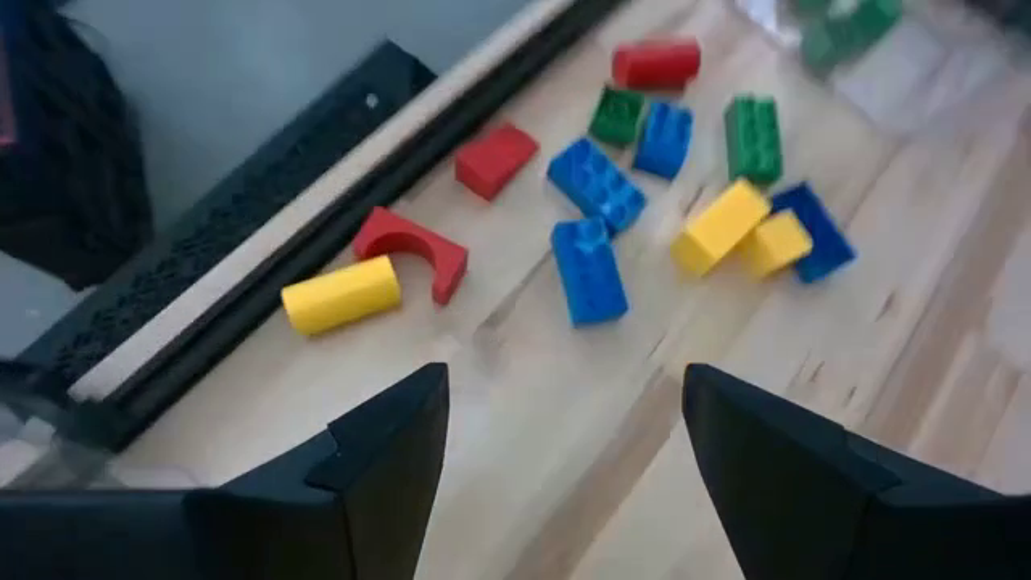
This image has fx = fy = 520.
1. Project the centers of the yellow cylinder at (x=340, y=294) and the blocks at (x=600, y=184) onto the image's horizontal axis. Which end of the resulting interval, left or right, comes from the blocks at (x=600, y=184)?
right
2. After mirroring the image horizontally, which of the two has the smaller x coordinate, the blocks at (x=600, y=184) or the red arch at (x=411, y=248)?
the blocks
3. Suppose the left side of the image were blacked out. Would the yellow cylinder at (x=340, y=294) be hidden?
yes
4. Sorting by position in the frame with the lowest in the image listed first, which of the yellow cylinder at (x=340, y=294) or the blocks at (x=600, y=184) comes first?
the yellow cylinder
